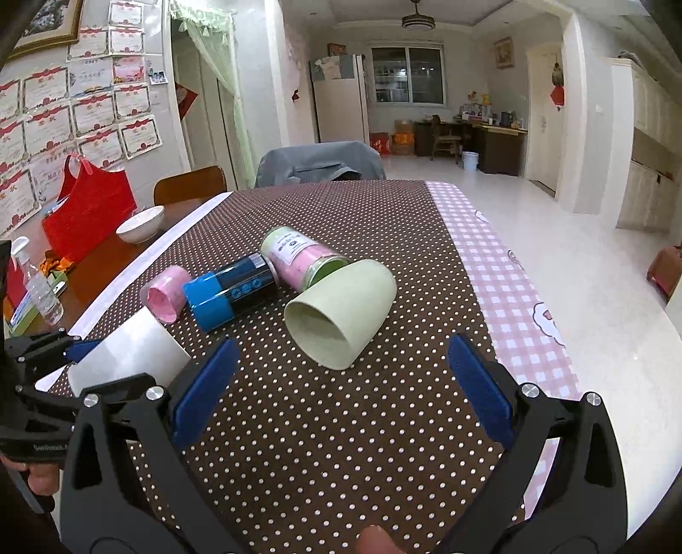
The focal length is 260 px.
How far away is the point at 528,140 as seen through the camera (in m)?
2.691

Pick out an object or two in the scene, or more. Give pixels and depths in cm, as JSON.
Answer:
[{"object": "toppled green cup", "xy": [341, 315], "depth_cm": 20.8}]

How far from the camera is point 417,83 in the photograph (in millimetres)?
3831

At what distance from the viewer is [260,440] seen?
18.1 centimetres

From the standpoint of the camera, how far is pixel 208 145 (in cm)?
206.1

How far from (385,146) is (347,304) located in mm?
4698

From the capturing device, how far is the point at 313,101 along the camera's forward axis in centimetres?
328.0

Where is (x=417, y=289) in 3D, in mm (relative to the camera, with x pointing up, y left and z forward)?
(-33, -97, 327)

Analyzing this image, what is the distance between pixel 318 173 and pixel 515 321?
861mm

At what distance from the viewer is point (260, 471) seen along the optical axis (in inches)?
6.15

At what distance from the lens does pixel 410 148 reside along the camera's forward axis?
427.1cm

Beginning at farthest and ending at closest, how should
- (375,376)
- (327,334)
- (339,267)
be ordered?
(339,267) → (327,334) → (375,376)

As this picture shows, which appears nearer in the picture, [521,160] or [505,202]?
[505,202]

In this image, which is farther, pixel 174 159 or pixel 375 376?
pixel 174 159

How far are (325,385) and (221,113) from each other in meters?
2.511

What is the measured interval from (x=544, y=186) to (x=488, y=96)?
2.109 metres

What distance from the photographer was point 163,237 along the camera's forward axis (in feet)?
1.832

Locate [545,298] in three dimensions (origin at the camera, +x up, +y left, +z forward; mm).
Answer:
(-202, -1186, 1190)
